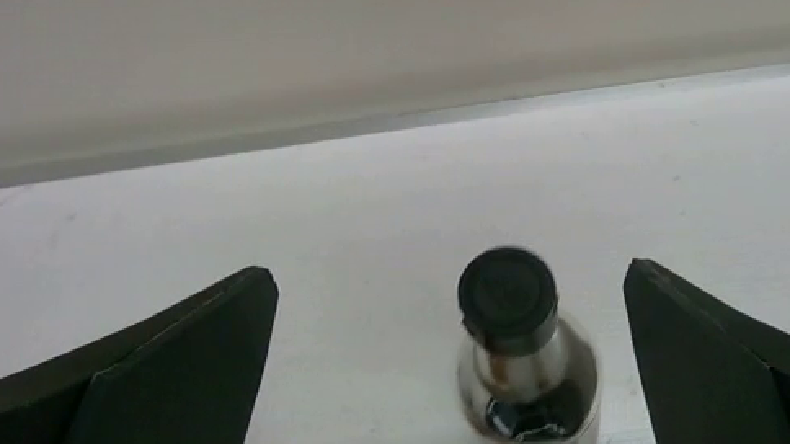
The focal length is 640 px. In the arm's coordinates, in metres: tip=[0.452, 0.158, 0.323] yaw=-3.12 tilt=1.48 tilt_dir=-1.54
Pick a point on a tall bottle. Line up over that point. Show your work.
Tall bottle: at (526, 369)
Where the gripper would land: (508, 430)
Gap right in the picture ≈ 0.011 m
Gap up in the picture ≈ 0.009 m
Picture right, in the arm's axes = (cos(yaw), sin(yaw)) = (cos(-3.12), sin(-3.12)) = (-1.000, -0.022)
Picture up, in the arm's axes = (-sin(yaw), cos(yaw)) = (0.022, -1.000)
Move = gap right × picture right + gap up × picture up = 0.011 × (-1.000, -0.022) + 0.009 × (0.022, -1.000) = (-0.011, -0.009) m
Goal = tip + move = (0.452, 0.158) + (-0.011, -0.009) = (0.441, 0.149) m
Distance to move = √((-0.011)² + (-0.009)²) = 0.014 m
Lined up to begin with (within 0.02 m)? 0.014 < 0.02, so yes
